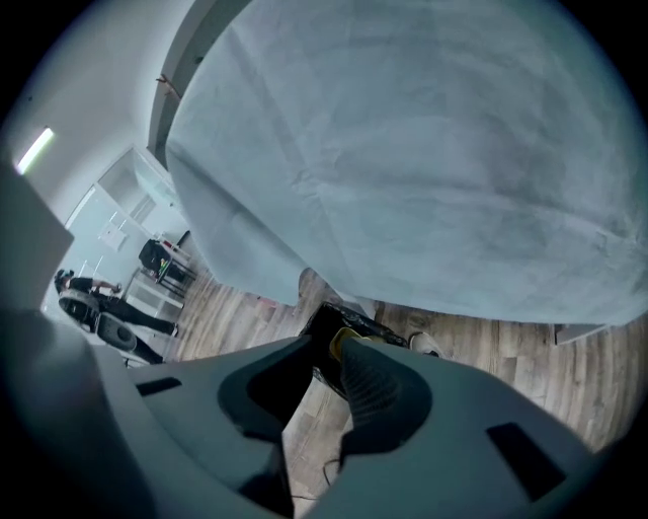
Measure how far the bin at (322,322) and the spot at (217,300) are from each other. (Unit: meters) Return JSON.
Answer:
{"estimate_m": 1.253}
Give the depth of the bin at (322,322) relative to the camera. (Unit: meters) Return JSON.
Answer:
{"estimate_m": 0.466}
distance camera the spot at (203,268)
(Unit: meters) Return JSON.
Answer:
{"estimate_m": 1.808}
Looking at this photo, what's the depth of the spot at (448,342) in meters? Return JSON.
Answer:
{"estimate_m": 0.477}
How far does the camera sit from the spot at (247,329) in meters? Return JSON.
Answer:
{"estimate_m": 0.902}
As seen in the photo, which lies farther from the camera: the spot at (187,290) or the spot at (217,300)? Return JSON.
Answer:
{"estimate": "spot at (187,290)"}
Estimate the true distance between the spot at (195,261) and the spot at (187,290). (Unit: meters) Return JSON.
Answer:
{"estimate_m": 0.689}
Is it the spot at (195,261) or the spot at (413,329) that's farther from the camera? Return JSON.
Answer:
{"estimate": "spot at (195,261)"}
